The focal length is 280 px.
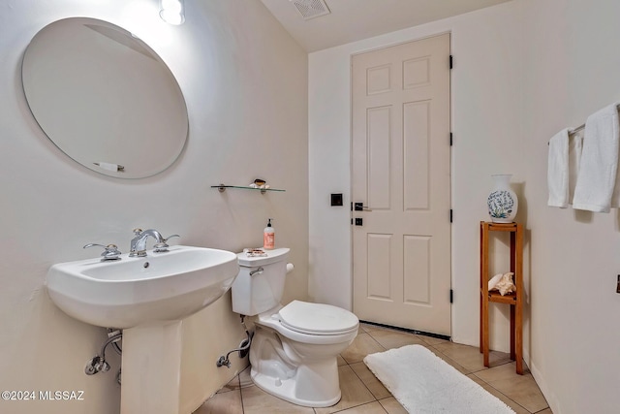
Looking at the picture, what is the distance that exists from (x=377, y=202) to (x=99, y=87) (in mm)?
1963

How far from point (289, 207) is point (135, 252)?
4.40 feet

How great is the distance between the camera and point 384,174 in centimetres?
238

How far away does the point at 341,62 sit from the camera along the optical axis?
2.54m

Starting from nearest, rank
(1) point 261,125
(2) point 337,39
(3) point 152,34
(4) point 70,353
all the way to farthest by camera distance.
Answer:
1. (4) point 70,353
2. (3) point 152,34
3. (1) point 261,125
4. (2) point 337,39

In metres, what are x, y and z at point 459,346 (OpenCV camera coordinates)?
(1.11, 1.03, 2.07)

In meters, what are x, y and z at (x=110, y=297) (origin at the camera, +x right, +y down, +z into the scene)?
(-0.54, 0.24, 0.76)

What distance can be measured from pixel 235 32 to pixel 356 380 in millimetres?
2242

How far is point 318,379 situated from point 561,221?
1.45 meters

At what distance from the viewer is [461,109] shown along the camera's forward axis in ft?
6.95

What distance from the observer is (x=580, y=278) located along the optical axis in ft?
3.84

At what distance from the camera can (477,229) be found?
207 cm

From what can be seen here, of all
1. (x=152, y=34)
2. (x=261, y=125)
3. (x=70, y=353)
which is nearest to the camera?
(x=70, y=353)

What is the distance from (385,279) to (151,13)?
2286 millimetres

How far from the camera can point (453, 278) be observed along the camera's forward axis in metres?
2.14

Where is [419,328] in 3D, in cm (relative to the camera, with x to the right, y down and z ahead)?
(88, 97, 225)

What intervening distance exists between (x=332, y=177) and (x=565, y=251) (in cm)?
166

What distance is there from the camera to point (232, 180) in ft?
5.53

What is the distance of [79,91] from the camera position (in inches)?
39.8

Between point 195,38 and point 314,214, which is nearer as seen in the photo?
point 195,38

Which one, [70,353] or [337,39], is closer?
[70,353]

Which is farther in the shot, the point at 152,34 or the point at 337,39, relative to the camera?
the point at 337,39

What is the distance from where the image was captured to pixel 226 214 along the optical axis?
5.35ft
